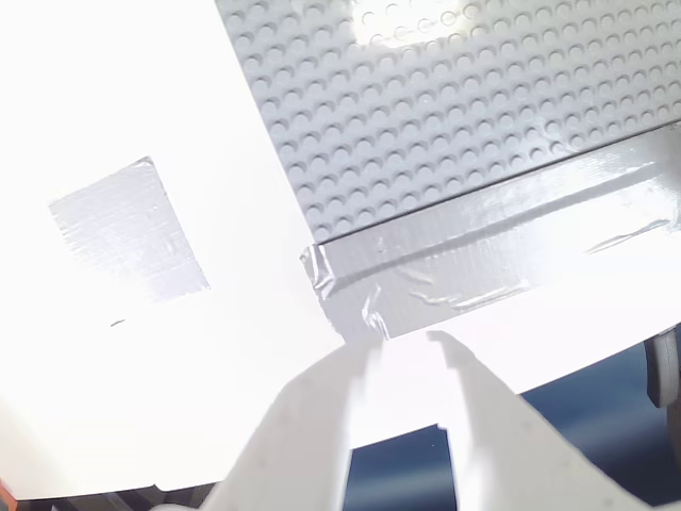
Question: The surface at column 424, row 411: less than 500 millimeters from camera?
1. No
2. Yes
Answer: 2.

